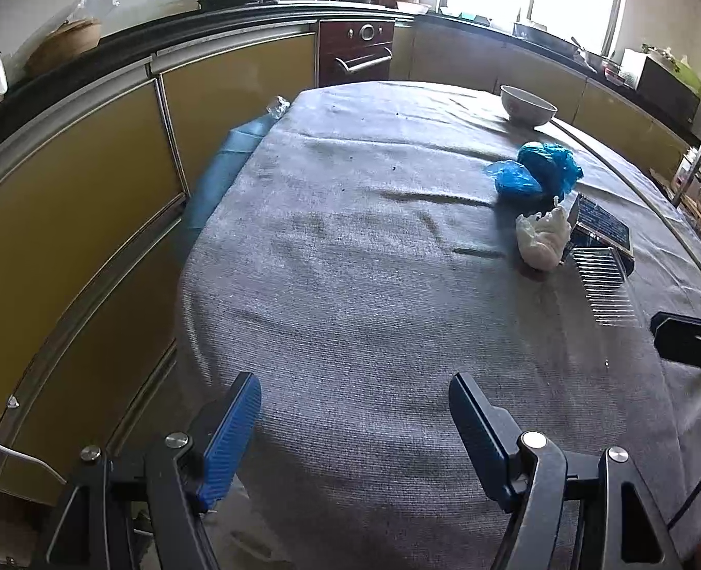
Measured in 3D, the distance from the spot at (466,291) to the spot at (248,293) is 0.145 metres.
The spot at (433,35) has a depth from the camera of 1.122 metres.
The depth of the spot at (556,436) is 0.141 metres.
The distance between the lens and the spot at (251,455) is 0.139 metres.
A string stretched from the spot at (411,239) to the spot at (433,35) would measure 1.496 metres.
